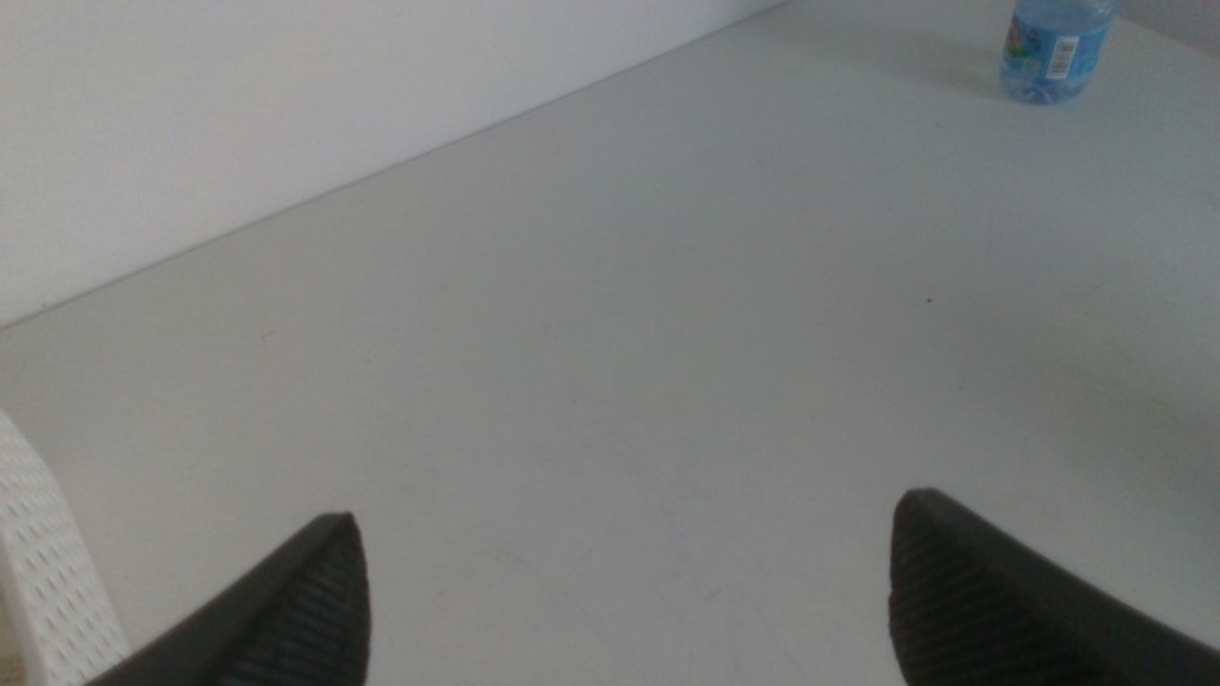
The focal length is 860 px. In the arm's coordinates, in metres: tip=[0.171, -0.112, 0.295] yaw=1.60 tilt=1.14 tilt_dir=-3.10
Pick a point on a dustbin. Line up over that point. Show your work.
Dustbin: pixel (39, 555)
Going straight down, the gripper lands: below the image
Gap right in the image ≈ -0.265 m
Gap up in the image ≈ 0.144 m
Image right, in the arm's axes = (cos(yaw), sin(yaw)) = (cos(1.60), sin(1.60)) = (-0.029, 1.000)
Image up, in the arm's axes = (-sin(yaw), cos(yaw)) = (-1.000, -0.029)
Move = gap right * image right + gap up * image up = -0.265 * (-0.029, 1.000) + 0.144 * (-1.000, -0.029) = (-0.136, -0.269) m
Target = tip + move = (0.171, -0.112) + (-0.136, -0.269) = (0.035, -0.381) m
Length of the move = sqrt((-0.136)^2 + (-0.269)^2) = 0.301 m
Lined up already (within 0.02 m)? 0.301 >= 0.02, so no
